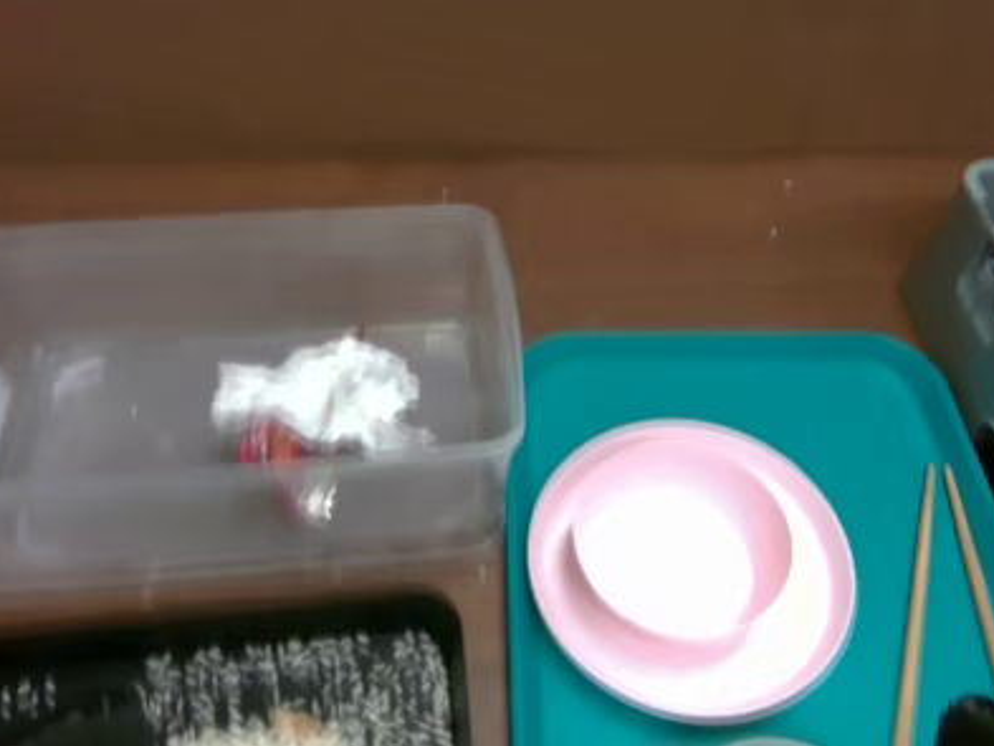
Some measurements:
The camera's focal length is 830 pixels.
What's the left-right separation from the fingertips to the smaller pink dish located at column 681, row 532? Probably 8.0 cm right.
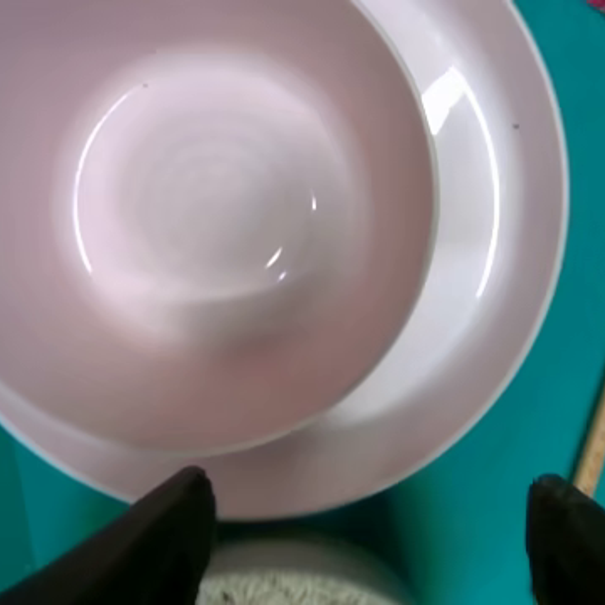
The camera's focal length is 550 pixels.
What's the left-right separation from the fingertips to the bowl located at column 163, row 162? Probably 6.2 cm left.
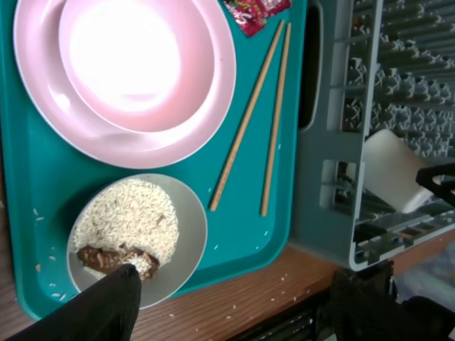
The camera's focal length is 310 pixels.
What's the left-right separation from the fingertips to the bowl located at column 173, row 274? Probably 6.1 cm left.
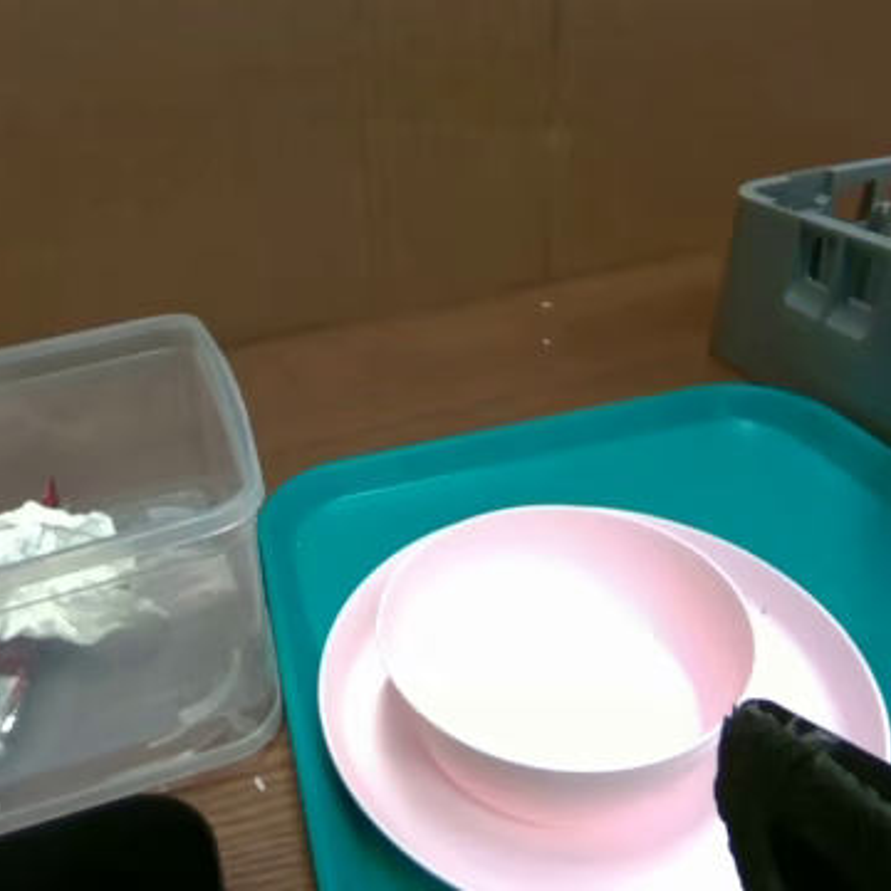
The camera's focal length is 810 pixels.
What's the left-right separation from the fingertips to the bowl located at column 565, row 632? Probably 8.8 cm right.
